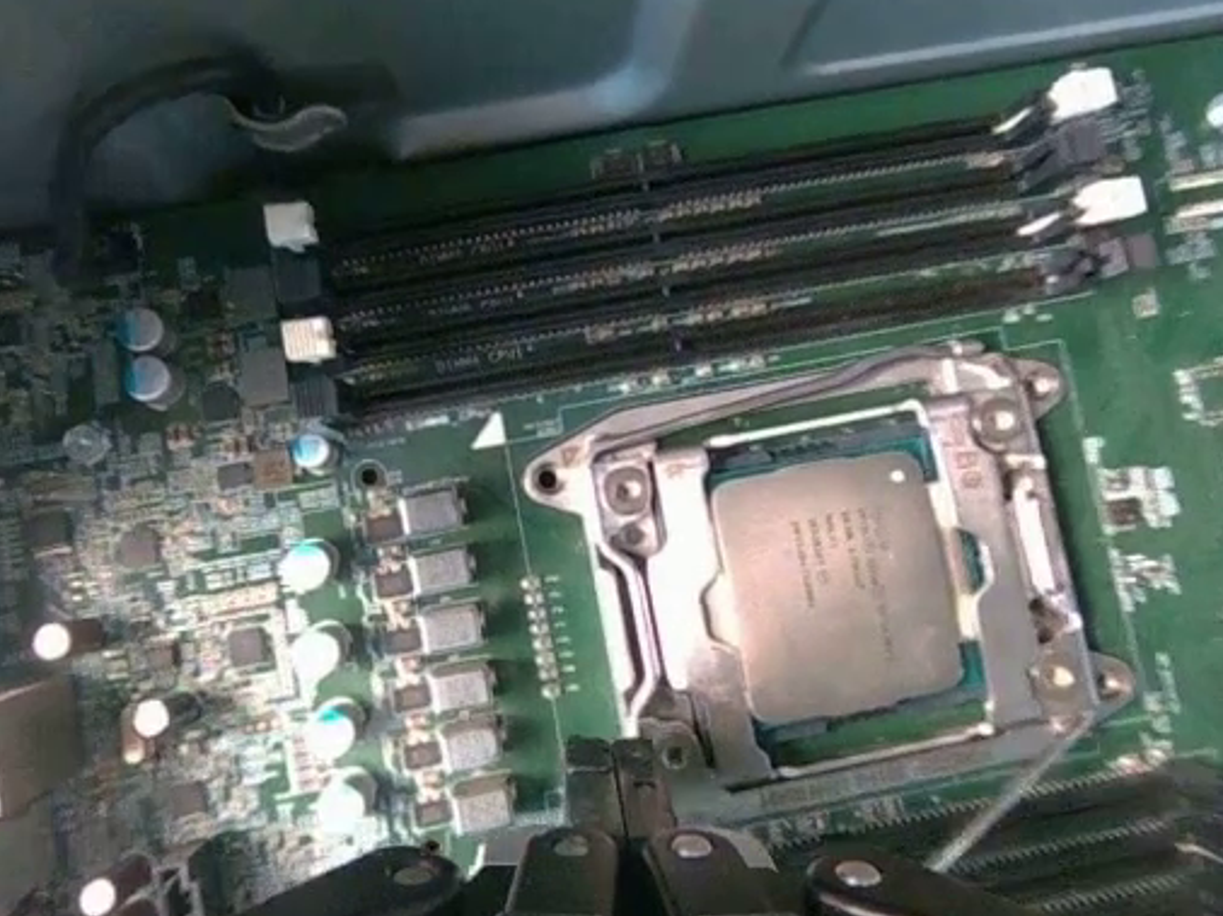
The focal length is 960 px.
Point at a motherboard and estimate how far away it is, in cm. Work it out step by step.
Location: (854, 450)
Edges: (574, 140), (677, 804)
Span in pixels = sqrt((677 - 574)^2 + (804 - 140)^2) = 672 px
Physical span ≈ 12.3 cm
Distance = focal length * physical span / span in pixels = 960 * 12.3 / 672 = 17.6 cm
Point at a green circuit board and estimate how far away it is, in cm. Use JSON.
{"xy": [1187, 438], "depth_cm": 18.0}
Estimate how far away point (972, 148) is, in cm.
18.1
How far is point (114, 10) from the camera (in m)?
0.124
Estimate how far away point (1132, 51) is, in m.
0.189
